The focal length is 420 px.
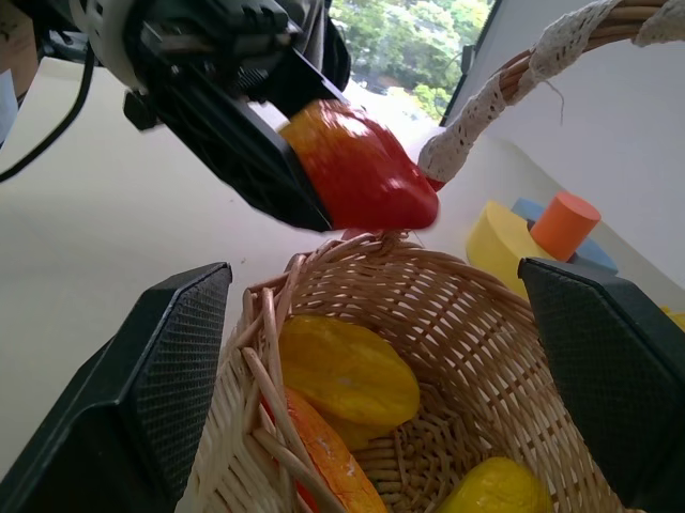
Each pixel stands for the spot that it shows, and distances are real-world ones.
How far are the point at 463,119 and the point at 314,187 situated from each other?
8.7 cm

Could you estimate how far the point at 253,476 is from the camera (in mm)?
136

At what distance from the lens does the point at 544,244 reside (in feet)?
1.411

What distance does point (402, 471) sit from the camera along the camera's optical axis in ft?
0.770

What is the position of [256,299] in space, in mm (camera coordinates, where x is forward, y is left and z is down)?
(186, 36, 19)

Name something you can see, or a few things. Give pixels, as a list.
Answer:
- orange-red fruit (320,459)

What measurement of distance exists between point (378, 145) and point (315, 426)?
0.124 metres

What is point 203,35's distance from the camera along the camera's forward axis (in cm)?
13.8

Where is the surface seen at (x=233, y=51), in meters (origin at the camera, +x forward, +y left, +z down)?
(0.147, 0.036, -0.071)

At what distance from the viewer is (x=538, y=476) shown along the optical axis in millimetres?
235

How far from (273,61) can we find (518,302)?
0.614 ft

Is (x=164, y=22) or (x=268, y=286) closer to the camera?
(x=164, y=22)

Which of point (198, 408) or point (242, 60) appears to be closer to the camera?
point (198, 408)

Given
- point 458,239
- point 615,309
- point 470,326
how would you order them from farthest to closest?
point 458,239, point 470,326, point 615,309

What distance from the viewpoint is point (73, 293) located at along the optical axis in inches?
10.54

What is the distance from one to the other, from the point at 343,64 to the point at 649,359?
3.319 feet

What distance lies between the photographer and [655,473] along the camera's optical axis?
0.202 ft

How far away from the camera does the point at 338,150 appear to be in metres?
0.136
